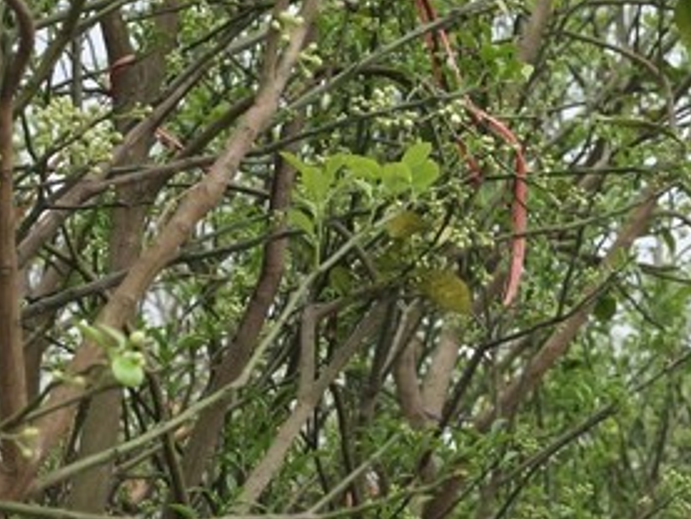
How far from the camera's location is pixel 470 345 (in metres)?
6.34

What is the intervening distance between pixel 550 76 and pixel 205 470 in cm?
221

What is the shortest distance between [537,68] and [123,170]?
1.85 m

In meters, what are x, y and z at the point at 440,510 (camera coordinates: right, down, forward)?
(0.23, 0.60, 5.40)

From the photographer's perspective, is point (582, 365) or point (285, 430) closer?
point (285, 430)

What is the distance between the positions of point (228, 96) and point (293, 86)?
1.19 ft

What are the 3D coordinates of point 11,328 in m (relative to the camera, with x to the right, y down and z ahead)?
(-0.49, 0.10, 3.31)

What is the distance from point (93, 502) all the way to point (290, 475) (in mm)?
1030

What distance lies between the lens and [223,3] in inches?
163

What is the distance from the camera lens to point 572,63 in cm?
706

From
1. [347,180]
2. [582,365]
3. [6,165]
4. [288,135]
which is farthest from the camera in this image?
[582,365]

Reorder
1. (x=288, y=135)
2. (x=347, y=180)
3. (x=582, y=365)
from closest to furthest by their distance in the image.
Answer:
(x=347, y=180) → (x=288, y=135) → (x=582, y=365)

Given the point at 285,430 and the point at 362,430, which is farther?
the point at 362,430

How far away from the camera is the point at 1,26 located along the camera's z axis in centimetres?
308

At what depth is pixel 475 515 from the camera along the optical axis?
613 centimetres

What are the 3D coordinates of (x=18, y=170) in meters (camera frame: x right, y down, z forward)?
(-0.58, -0.16, 4.09)

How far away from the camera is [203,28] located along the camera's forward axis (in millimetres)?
4596

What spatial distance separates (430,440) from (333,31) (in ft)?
3.02

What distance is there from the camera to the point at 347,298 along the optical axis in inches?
180

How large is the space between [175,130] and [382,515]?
124 centimetres

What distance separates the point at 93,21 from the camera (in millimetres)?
4023

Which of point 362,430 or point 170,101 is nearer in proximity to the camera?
point 170,101

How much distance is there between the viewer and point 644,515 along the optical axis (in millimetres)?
7671
